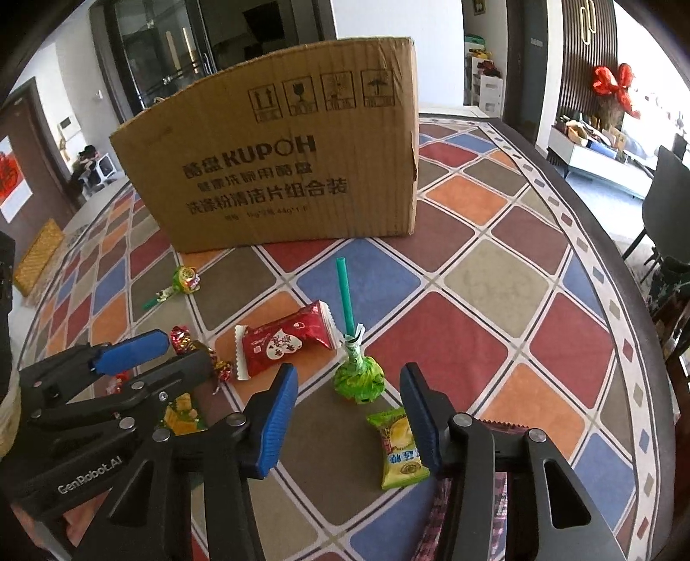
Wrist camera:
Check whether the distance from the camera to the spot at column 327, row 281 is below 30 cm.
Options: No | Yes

Yes

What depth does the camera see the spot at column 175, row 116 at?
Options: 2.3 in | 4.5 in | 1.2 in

4.5 in

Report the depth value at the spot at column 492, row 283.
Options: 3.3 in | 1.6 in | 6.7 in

6.7 in

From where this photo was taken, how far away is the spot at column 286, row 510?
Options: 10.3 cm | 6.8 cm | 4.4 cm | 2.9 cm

10.3 cm

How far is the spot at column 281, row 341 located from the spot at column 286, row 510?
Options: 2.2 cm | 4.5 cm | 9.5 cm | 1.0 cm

9.5 cm

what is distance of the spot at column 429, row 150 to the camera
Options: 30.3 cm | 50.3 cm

30.3 cm

